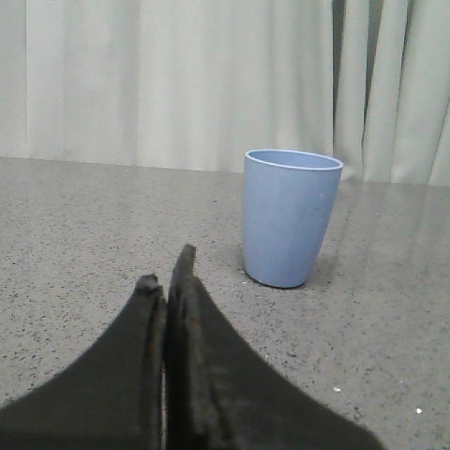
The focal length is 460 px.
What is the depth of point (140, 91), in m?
0.764
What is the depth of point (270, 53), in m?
0.747
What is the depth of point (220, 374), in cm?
7.4
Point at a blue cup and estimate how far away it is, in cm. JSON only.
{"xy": [291, 185], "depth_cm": 35.0}
